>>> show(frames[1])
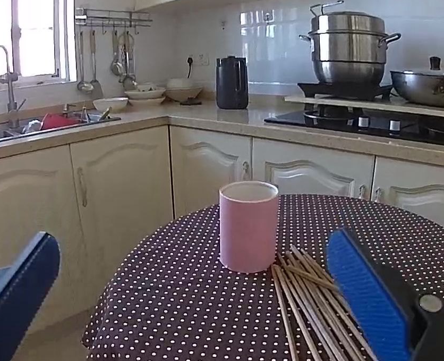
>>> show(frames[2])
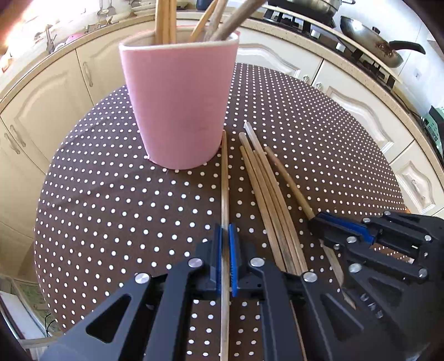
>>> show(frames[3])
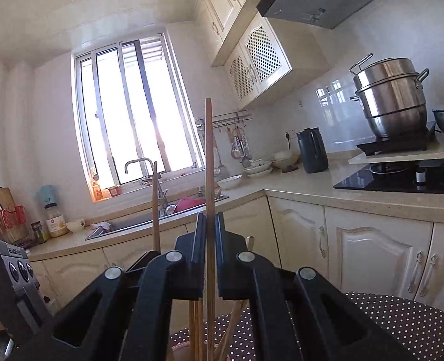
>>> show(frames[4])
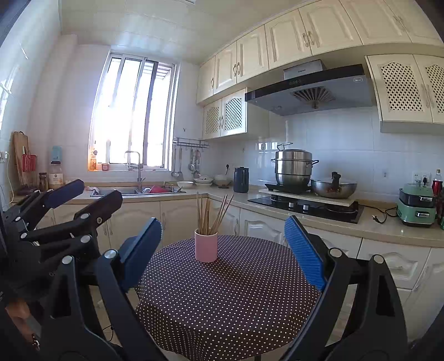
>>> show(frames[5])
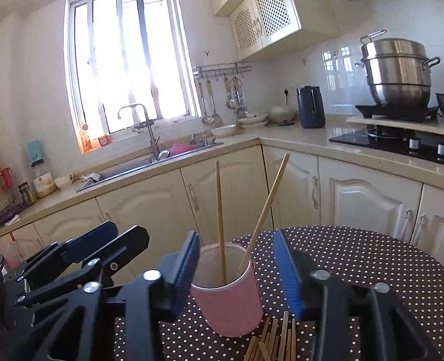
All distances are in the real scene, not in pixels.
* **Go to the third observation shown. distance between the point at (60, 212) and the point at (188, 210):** 108 cm
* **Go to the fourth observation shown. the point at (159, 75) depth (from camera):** 178 cm
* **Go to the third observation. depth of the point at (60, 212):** 112 cm
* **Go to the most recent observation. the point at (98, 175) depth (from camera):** 118 cm
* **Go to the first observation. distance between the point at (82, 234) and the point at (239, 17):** 133 cm
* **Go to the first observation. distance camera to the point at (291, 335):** 32 cm
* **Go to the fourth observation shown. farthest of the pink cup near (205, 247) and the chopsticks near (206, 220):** the chopsticks
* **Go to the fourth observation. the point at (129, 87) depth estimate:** 157 cm
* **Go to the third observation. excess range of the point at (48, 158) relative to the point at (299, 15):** 48 cm
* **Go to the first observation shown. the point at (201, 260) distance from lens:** 48 cm
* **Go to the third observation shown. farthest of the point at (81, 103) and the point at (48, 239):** the point at (81, 103)
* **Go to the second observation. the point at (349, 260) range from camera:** 8 cm
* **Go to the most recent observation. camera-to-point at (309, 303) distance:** 6 cm
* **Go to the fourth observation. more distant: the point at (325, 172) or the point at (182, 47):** the point at (182, 47)
